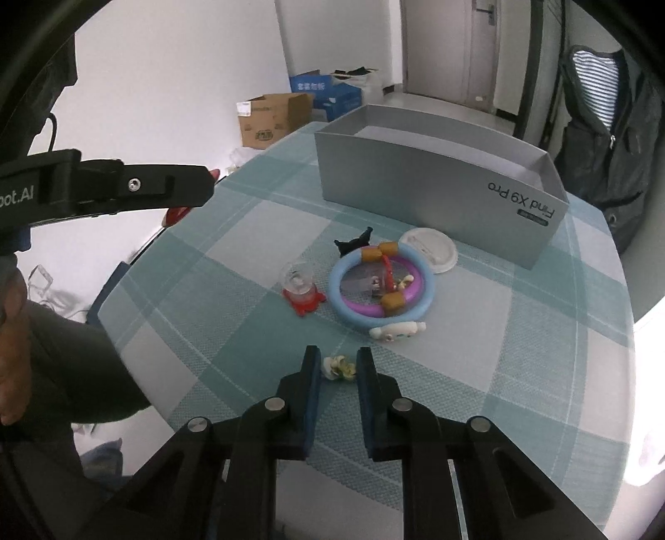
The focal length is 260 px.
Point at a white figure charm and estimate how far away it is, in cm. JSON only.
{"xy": [397, 331], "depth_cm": 12.2}
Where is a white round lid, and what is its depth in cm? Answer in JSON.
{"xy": [430, 249], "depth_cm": 16.6}
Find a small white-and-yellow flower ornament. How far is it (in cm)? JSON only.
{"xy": [339, 368], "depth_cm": 12.1}
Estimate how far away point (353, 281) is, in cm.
14.3
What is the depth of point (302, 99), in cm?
77.2
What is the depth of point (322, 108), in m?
1.019
